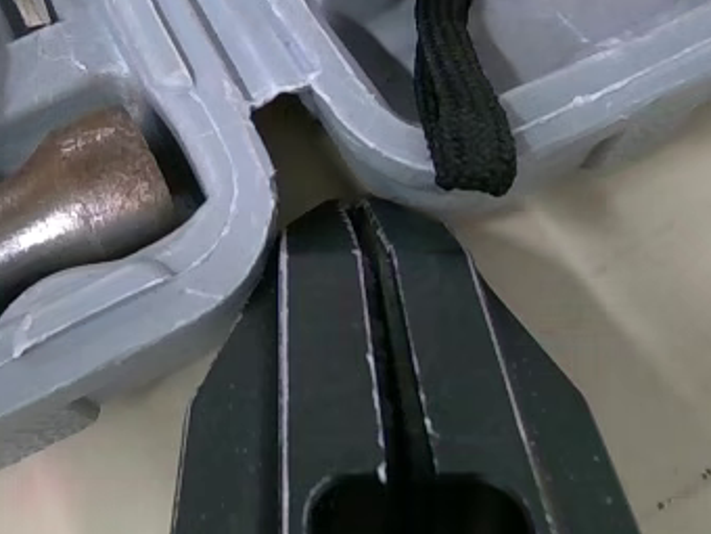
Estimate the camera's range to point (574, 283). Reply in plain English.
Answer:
The distance from the camera to point (574, 283) is 0.11 m.
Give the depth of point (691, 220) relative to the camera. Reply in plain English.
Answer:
The camera sees point (691, 220) at a depth of 0.11 m.
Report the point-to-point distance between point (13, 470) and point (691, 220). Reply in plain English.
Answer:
The direct distance between point (13, 470) and point (691, 220) works out to 0.09 m.
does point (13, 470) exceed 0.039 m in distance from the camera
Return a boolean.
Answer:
true
